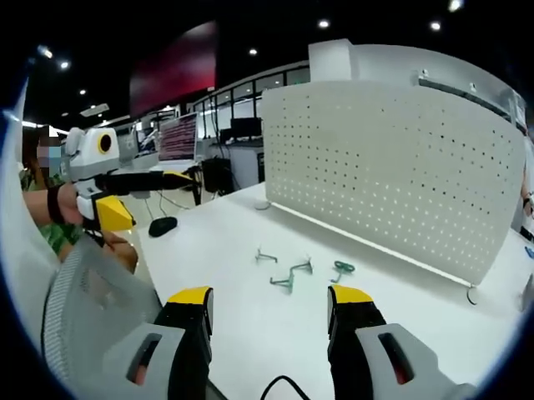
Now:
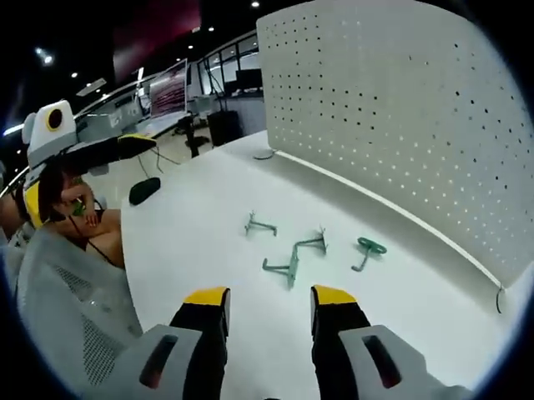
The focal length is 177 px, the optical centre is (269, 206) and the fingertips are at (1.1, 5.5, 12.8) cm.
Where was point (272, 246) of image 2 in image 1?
[275, 269]
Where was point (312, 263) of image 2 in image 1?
[303, 279]
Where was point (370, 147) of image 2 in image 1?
[349, 195]
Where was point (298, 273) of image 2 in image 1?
[294, 286]
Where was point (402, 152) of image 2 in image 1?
[379, 194]
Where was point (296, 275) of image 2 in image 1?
[293, 287]
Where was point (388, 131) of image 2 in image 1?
[368, 179]
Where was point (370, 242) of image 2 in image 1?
[342, 264]
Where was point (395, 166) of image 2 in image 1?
[372, 204]
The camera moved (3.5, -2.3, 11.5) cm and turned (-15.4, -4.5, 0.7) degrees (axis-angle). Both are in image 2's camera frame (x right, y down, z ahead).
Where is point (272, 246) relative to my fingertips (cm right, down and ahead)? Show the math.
Same point in image 1: (275, 269)
Lens distortion: too large to triangulate
Depth by eye ≈ 23.6 cm
Right of the camera = (x - centre x) * depth / focal length = (272 - 269) * 23.6 / 177 = 0.4 cm
Down from the camera = (y - centre y) * depth / focal length = (246 - 206) * 23.6 / 177 = 5.3 cm
Offset = (right, down, depth) - fingertips = (0.4, 5.3, 23.6) - (1.1, 5.5, 12.8) = (-0.7, -0.2, 10.8) cm
If I closed now, would that point be between the fingertips? no
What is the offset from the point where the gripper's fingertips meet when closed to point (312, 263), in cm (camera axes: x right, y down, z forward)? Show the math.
Same point in image 1: (303, 279)
Lens distortion: too large to triangulate
Depth by eye ≈ 21.0 cm
Right of the camera ≈ 5.4 cm
Down from the camera ≈ 7.2 cm
Offset = (right, down, depth) - fingertips = (5.4, 7.2, 21.0) - (1.1, 5.5, 12.8) = (4.3, 1.7, 8.2) cm
If I closed now, would that point be between the fingertips? no
